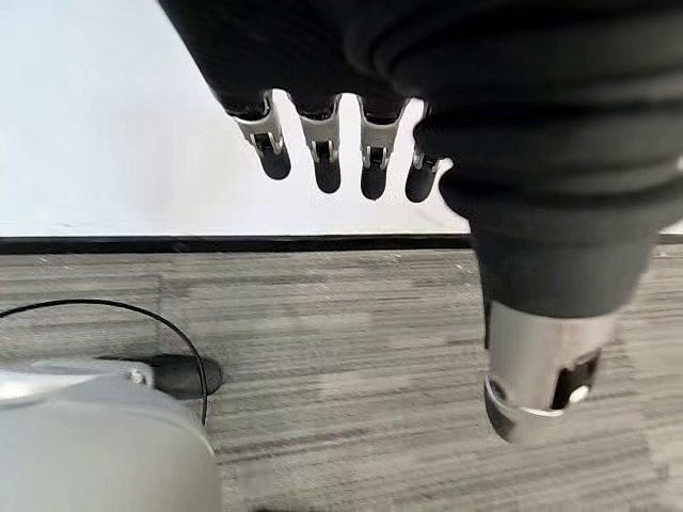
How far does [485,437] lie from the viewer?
1.925 feet

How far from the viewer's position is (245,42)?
0.067 meters

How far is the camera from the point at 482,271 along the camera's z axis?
6.7cm

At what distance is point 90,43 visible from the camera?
27.0 centimetres

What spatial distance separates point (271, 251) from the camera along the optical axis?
59.9 cm

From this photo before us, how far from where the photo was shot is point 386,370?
1.918 feet

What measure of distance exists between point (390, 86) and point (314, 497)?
0.591 m

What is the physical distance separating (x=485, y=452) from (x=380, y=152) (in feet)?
1.962

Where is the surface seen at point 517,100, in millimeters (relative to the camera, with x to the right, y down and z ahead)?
(23, -24, 46)

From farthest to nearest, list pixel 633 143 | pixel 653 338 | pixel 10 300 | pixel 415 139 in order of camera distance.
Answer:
pixel 653 338 → pixel 10 300 → pixel 415 139 → pixel 633 143

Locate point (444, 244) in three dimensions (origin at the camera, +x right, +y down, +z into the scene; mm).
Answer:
(192, -60, 671)

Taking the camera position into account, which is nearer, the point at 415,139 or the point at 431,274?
the point at 415,139

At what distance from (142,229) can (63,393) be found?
0.370 metres

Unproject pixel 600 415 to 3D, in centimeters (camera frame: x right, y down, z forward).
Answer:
(48.5, 27.2, 64.3)

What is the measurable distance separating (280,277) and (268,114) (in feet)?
1.564

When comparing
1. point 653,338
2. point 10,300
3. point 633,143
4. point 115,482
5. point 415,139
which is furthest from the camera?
point 653,338

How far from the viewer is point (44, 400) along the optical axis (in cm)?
20.7

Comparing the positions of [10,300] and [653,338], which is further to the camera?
[653,338]

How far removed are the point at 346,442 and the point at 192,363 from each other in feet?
0.911

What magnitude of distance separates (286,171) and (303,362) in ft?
1.436

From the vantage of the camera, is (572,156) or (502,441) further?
(502,441)

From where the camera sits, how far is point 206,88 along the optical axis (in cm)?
32.7

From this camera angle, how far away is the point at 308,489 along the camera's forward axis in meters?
0.517
